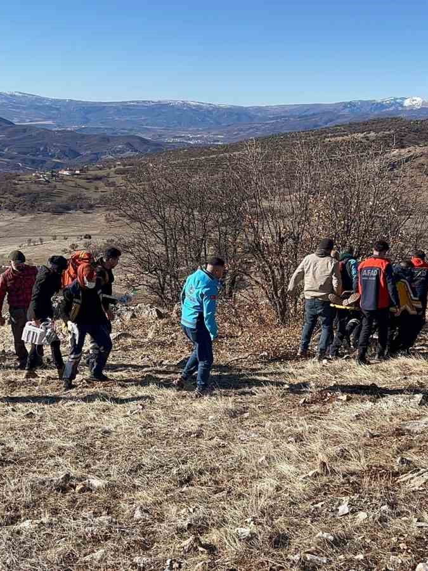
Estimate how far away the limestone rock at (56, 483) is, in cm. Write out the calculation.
Endpoints: (46, 487), (75, 478)
Actual size ≈ 21.0 cm
Apparent size = √((75 − 46)² + (487 − 478)²) = 30 px
Focal length ≈ 610 px
Depth = focal length × actual size / apparent size = 610 × 21.0 / 30 = 427.0 cm
